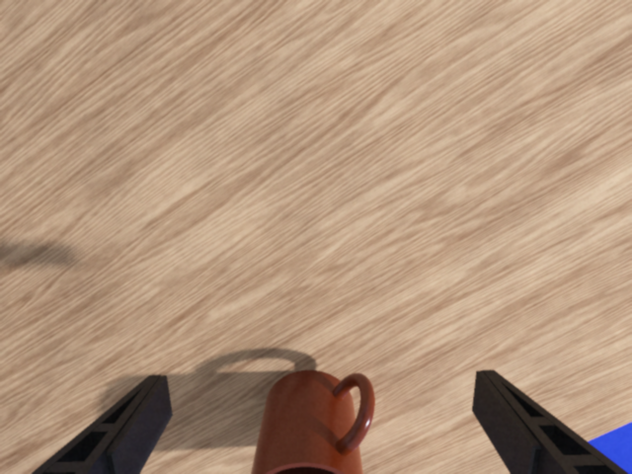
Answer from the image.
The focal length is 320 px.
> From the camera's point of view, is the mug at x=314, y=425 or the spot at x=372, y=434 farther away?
the spot at x=372, y=434
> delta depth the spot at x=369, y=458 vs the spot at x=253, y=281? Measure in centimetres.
4.5 cm
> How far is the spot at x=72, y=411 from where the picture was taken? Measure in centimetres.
28.9 cm
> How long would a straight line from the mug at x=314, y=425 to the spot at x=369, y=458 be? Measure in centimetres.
12.2 cm
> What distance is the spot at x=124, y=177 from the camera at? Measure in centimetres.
23.5 cm
